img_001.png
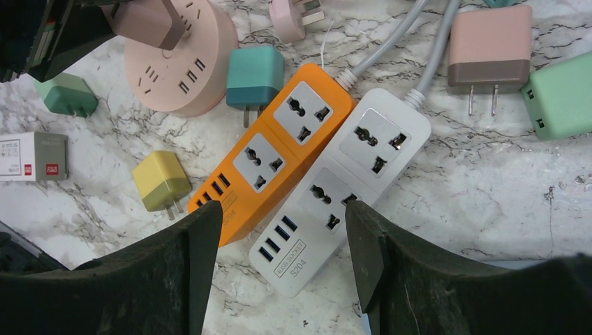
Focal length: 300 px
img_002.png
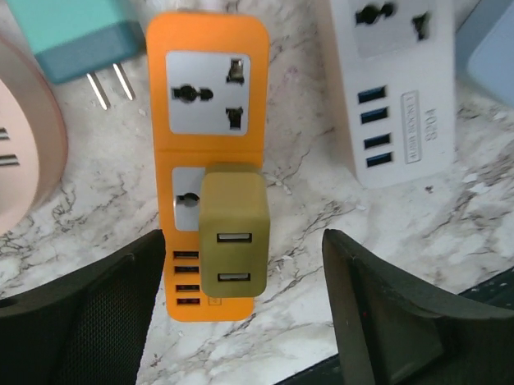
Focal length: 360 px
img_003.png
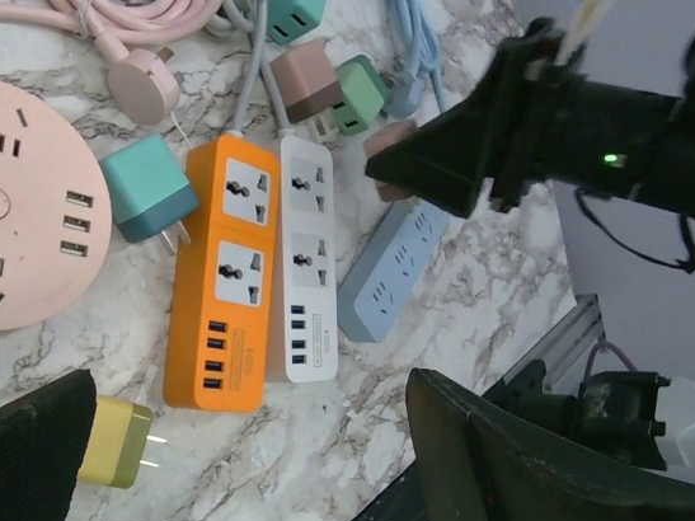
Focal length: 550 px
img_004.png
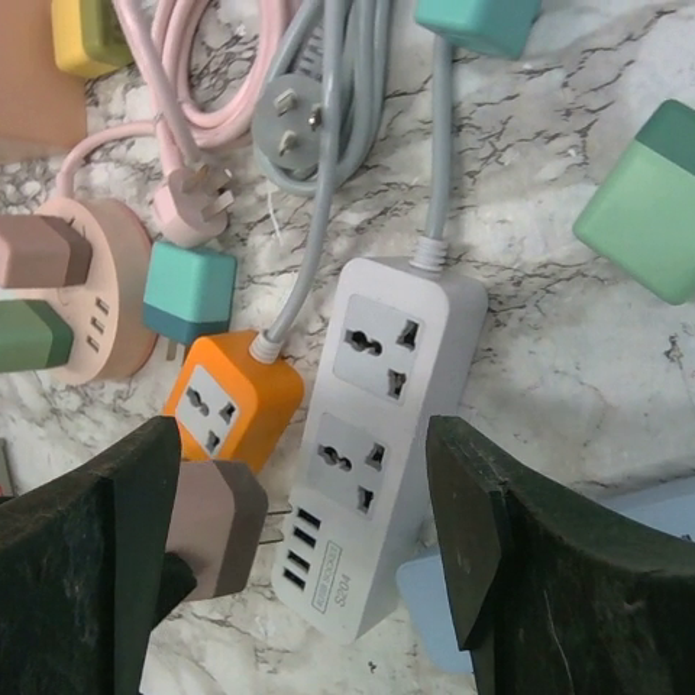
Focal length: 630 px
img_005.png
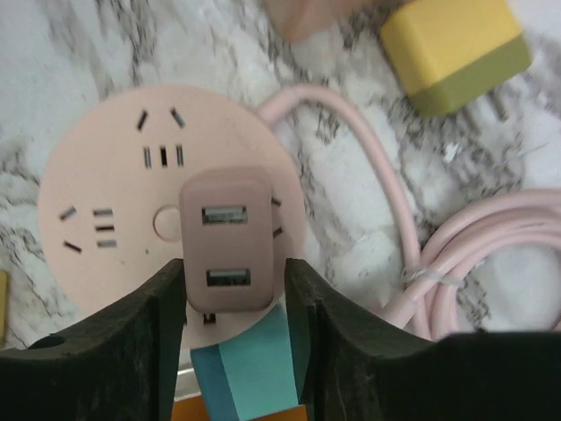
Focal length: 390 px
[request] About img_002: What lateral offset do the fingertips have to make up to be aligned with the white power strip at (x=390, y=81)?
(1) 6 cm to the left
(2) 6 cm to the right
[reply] (2) 6 cm to the right
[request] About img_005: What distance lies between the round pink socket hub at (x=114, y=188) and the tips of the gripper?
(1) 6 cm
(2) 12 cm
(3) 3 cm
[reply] (1) 6 cm
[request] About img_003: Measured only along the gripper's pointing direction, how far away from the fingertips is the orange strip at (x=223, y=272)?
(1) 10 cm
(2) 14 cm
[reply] (2) 14 cm
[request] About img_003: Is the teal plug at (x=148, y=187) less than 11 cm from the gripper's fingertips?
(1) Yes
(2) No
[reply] (2) No
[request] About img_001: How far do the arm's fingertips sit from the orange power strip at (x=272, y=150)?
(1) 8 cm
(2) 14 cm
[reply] (1) 8 cm
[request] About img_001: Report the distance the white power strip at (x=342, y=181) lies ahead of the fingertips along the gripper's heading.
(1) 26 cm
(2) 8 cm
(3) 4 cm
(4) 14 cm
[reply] (3) 4 cm
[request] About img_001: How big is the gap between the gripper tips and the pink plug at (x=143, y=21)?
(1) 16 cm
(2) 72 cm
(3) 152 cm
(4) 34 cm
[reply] (1) 16 cm
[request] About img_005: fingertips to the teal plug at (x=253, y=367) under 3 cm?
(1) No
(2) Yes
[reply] (1) No
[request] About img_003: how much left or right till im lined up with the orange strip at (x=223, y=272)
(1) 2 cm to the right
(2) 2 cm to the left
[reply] (2) 2 cm to the left
